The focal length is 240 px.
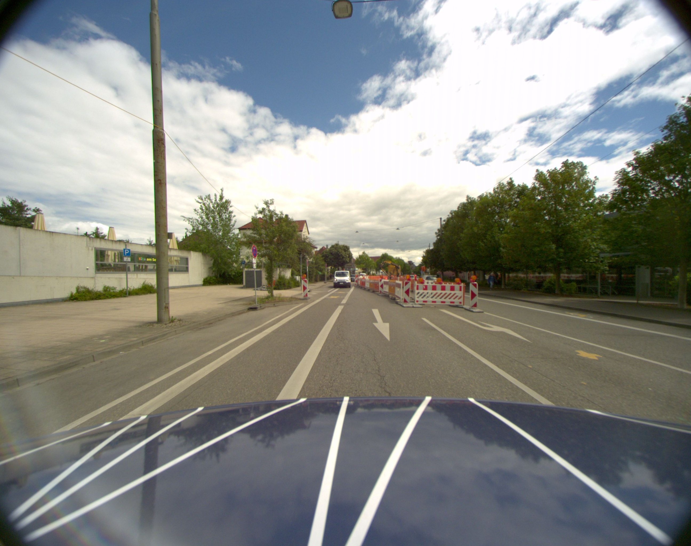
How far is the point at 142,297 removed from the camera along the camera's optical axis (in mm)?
14086

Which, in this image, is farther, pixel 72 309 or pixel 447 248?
pixel 447 248

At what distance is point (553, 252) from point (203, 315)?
18.9 m

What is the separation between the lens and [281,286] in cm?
2173

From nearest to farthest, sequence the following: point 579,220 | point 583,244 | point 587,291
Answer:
point 583,244
point 579,220
point 587,291

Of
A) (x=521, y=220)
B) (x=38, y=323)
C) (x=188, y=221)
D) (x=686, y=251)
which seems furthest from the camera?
(x=188, y=221)

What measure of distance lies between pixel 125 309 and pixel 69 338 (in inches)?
201

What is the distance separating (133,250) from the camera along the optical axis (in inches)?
653

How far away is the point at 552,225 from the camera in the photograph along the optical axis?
53.3 feet

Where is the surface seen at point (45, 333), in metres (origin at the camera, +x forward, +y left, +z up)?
(6.26, 7.77, -1.49)

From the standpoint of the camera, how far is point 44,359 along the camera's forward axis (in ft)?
15.2

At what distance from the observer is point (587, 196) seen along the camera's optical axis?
1625cm

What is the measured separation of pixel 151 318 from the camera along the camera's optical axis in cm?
858

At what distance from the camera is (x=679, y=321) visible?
835cm

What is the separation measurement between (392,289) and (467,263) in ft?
52.5

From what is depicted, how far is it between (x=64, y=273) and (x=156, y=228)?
35.3 ft

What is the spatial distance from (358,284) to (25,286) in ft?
87.8

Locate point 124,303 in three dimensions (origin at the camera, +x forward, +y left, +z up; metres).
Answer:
(11.99, 11.02, -1.37)

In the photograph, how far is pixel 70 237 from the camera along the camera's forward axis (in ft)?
42.1

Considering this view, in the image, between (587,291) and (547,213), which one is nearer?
(547,213)

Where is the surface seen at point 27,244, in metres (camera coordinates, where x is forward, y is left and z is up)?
(11.14, 14.65, 1.44)

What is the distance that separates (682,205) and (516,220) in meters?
8.34
